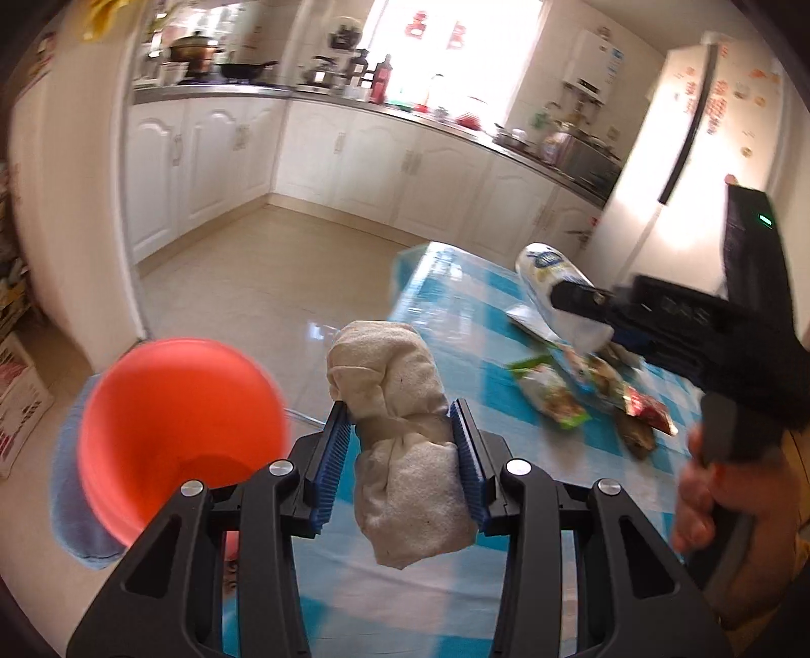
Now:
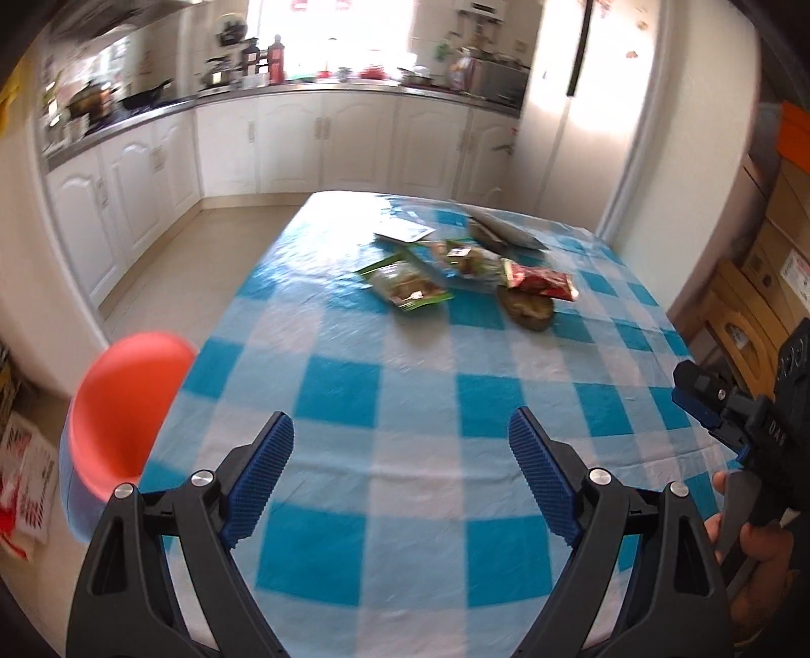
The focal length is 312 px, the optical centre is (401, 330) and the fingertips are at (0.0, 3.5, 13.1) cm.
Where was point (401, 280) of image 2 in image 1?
[554, 390]
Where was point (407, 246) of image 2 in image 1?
[546, 345]
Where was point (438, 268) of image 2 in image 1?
[574, 379]
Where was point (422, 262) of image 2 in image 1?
[564, 371]
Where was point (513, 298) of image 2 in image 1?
[631, 426]
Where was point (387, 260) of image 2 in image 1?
[534, 360]
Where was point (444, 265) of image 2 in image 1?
[577, 376]
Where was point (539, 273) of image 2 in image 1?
[652, 403]
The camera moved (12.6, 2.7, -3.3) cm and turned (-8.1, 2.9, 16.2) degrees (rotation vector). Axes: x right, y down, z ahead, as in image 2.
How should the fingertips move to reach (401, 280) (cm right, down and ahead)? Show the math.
In image 1: (554, 390)
Lens distortion: too large to triangulate
Depth by eye ≈ 28.8 cm
Right of the camera = (x - centre x) × depth / focal length = (401 - 401) × 28.8 / 312 = 0.0 cm
Down from the camera = (y - centre y) × depth / focal length = (280 - 330) × 28.8 / 312 = -4.6 cm
Offset = (right, down, depth) - fingertips = (0.0, -4.6, 28.8) - (0.0, 3.5, 13.1) = (0.0, -8.1, 15.7) cm
Between the fingers? no
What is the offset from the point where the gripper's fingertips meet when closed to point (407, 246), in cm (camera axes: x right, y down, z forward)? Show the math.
In image 1: (546, 345)
Lens distortion: too large to triangulate
Depth by eye ≈ 35.6 cm
Right of the camera ≈ 0.8 cm
Down from the camera ≈ -9.9 cm
Offset = (right, down, depth) - fingertips = (0.8, -9.9, 35.6) - (0.0, 3.5, 13.1) = (0.8, -13.4, 22.5) cm
Between the fingers? no
